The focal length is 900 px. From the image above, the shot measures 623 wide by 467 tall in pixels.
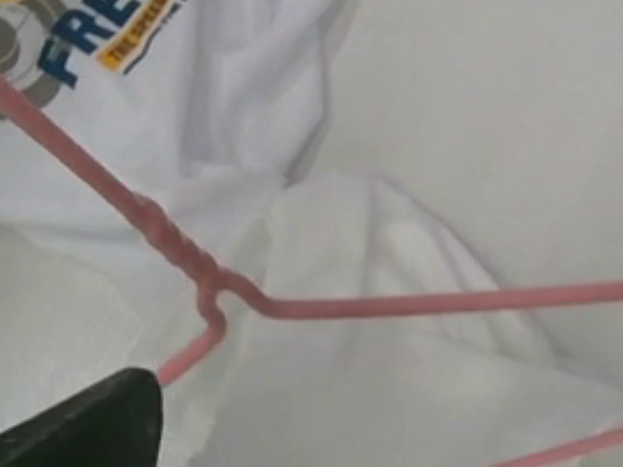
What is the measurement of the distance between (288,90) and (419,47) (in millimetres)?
76

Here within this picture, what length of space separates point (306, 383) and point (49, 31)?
0.717 feet

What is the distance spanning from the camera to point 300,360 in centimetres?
45.5

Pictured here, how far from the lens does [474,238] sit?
458mm

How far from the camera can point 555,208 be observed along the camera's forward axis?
1.486 ft

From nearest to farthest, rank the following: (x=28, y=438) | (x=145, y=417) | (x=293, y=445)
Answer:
(x=28, y=438), (x=145, y=417), (x=293, y=445)

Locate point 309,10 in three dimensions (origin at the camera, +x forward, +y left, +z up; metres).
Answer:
(0.498, 0.000, 0.121)

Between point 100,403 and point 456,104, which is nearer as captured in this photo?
point 100,403

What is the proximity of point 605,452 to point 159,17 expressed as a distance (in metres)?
0.306

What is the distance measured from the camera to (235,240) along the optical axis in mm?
457

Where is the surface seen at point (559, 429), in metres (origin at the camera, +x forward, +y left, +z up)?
(0.417, -0.118, -0.093)

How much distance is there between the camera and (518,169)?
0.464m

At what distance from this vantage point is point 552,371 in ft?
1.401

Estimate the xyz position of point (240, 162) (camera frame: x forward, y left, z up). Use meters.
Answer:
(0.474, 0.035, 0.036)

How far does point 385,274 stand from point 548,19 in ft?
0.555

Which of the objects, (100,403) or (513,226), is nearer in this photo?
(100,403)

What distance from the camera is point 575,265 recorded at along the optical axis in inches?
17.37

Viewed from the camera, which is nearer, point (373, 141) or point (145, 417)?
point (145, 417)

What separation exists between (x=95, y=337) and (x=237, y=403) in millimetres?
85

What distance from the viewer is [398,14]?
507 millimetres

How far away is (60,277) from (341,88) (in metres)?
0.180

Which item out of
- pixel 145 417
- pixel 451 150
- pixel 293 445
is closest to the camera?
pixel 145 417

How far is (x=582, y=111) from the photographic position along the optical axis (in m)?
0.466
